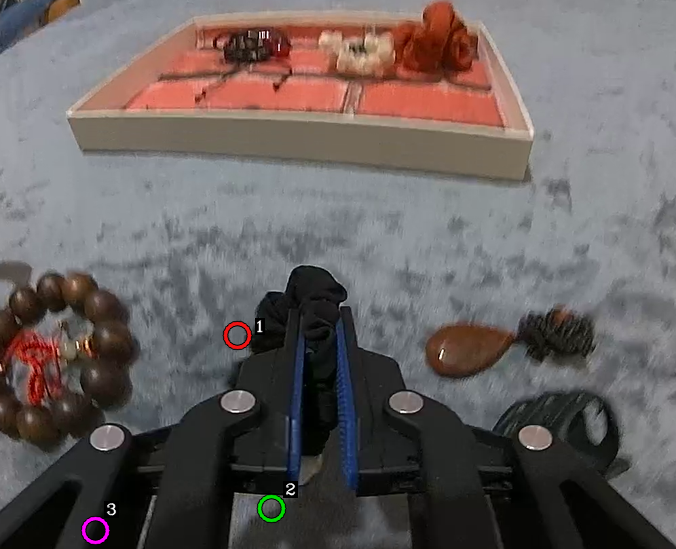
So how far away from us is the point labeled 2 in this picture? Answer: 0.135 m
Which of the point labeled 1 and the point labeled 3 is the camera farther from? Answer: the point labeled 1
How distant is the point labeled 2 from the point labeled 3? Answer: 0.098 m
